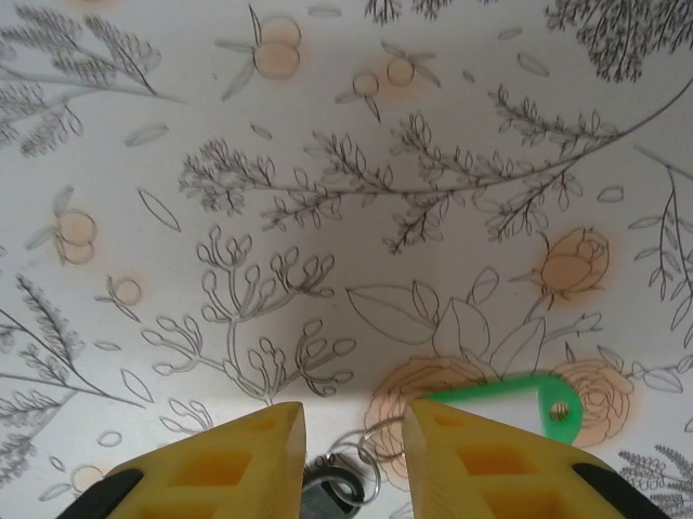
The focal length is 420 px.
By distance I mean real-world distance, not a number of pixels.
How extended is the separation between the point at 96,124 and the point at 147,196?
0.021 meters

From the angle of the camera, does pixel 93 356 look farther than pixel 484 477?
Yes

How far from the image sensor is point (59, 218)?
0.107 metres

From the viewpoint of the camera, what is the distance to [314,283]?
4.35 inches

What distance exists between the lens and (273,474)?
6.4 cm

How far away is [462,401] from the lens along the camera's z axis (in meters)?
0.114

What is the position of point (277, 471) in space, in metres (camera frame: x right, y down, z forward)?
(-0.011, 0.033, 0.065)

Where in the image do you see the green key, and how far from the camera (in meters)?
(508, 401), 0.114 meters

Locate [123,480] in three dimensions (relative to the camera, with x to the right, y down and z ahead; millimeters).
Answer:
(-34, 33, 63)

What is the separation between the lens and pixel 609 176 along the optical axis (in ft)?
0.358

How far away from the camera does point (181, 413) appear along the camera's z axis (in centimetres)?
11.4

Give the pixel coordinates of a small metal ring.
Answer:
(378, 477)

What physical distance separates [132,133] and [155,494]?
0.083 metres

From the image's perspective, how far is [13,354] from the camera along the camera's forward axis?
0.363ft

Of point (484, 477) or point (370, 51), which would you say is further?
point (370, 51)

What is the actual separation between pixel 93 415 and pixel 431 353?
93 millimetres

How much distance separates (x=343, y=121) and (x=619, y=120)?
0.071 metres

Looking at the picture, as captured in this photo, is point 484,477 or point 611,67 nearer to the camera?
point 484,477

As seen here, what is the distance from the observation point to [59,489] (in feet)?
0.380
